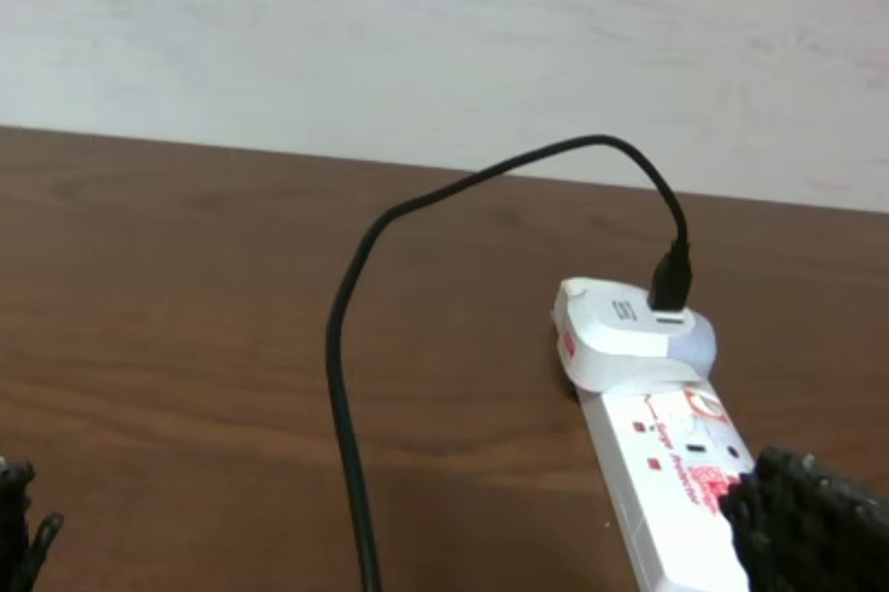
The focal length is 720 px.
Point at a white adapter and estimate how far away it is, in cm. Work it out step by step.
Pixel: (634, 351)
Edge pixels: (608, 485), (743, 445)
Span in pixels = sqrt((743 - 608)^2 + (485 - 445)^2) = 141 px
Real span: about 6.7 cm
Distance from the camera = focal length * real span / span in pixels = 720 * 6.7 / 141 = 34.2 cm
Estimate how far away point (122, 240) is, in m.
0.476
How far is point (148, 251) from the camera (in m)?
0.468
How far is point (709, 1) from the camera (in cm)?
54.9
